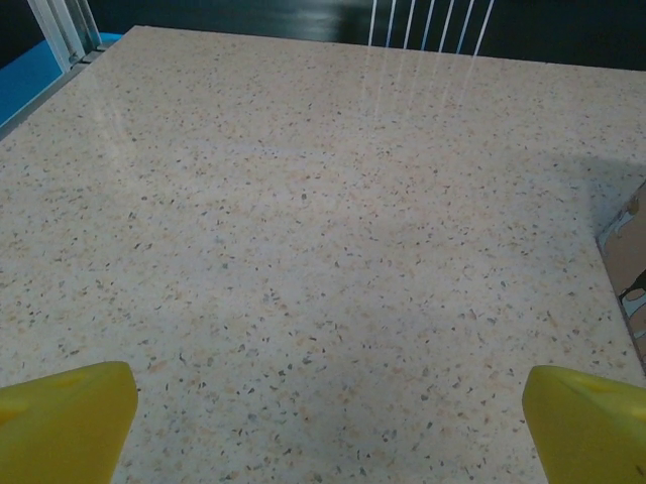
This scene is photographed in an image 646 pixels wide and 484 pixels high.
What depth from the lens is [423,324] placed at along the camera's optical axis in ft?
0.626

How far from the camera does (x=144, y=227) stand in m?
0.226

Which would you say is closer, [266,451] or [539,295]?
[266,451]

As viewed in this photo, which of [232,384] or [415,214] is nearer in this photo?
[232,384]

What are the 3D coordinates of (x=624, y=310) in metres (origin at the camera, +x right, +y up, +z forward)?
(0.155, -0.035, 0.200)

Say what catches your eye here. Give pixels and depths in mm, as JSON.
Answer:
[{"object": "speckled beige tabletop", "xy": [303, 222], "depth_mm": 233}]

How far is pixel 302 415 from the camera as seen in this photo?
16.0 cm

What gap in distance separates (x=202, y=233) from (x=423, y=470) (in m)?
0.160

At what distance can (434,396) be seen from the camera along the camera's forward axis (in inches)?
6.59

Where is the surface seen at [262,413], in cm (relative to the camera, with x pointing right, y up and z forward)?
(-2.5, -7.1, 16.0)

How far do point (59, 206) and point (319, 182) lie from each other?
0.522ft

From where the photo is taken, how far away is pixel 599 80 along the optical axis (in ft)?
1.240

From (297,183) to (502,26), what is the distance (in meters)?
0.289

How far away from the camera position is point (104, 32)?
16.91 inches

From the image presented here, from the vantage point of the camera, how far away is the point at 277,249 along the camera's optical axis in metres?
0.219

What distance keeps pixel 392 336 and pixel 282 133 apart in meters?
0.177

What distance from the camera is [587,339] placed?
0.189m

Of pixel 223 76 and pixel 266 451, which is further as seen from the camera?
pixel 223 76
